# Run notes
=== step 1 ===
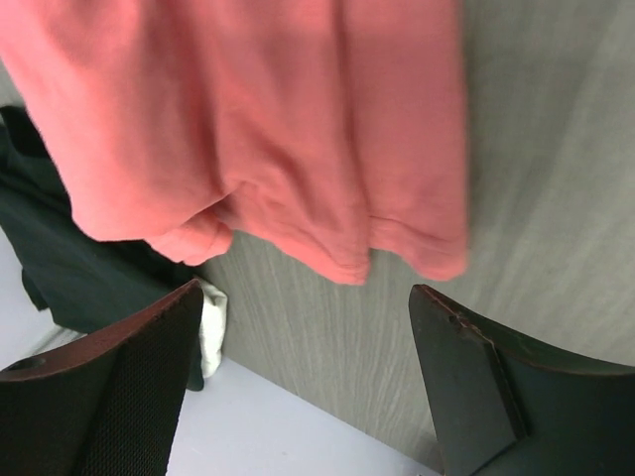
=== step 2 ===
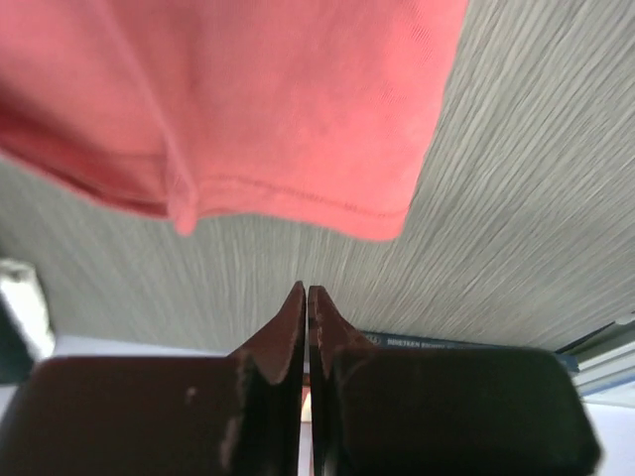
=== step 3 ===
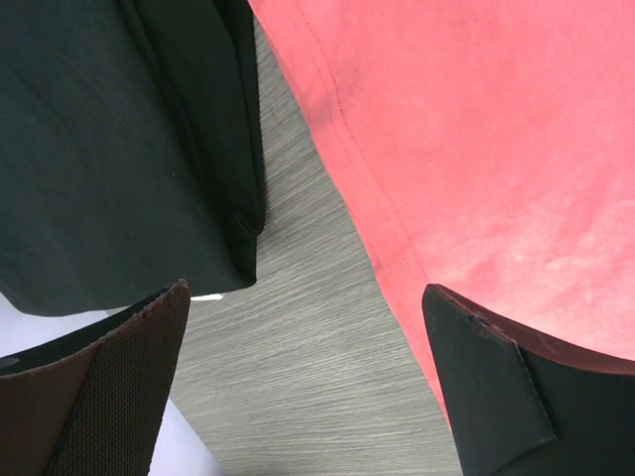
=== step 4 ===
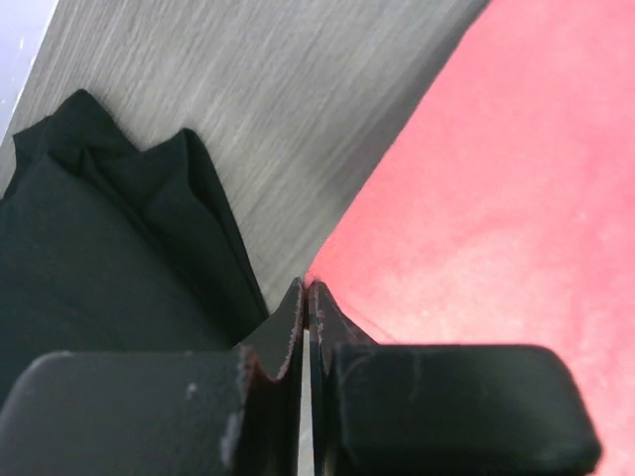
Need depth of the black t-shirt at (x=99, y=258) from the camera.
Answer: 24.2 centimetres.
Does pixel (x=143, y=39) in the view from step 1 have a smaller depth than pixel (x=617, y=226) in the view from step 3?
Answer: Yes.
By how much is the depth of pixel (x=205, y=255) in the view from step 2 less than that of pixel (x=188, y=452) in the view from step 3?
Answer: 15.0 centimetres.
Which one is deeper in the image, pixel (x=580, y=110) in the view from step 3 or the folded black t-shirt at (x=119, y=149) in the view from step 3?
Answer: The folded black t-shirt at (x=119, y=149) in the view from step 3.
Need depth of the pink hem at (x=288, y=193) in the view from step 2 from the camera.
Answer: 17.7 centimetres.
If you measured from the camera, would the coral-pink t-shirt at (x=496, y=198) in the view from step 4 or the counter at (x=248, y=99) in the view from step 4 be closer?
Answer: The coral-pink t-shirt.
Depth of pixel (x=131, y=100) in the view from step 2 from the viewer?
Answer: 14.6 centimetres.
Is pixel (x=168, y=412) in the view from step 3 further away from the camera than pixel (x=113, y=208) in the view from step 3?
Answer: Yes.
